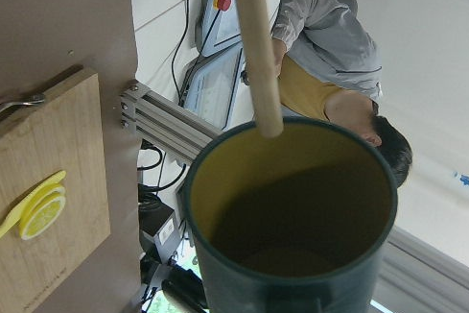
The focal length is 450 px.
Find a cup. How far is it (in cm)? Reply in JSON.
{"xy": [292, 229], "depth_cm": 21.5}
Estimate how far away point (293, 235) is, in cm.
21.7
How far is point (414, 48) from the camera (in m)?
2.461
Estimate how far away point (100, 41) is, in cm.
47.2
